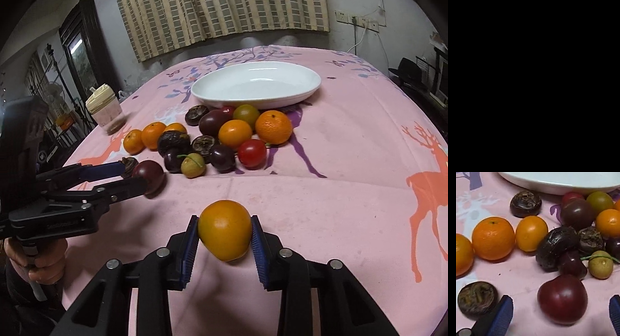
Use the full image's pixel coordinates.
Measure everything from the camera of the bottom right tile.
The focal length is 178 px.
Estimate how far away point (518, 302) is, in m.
0.149
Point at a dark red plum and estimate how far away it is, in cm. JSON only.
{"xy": [562, 299], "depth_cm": 12.4}
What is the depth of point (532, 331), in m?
0.134
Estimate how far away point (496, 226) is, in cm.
16.1
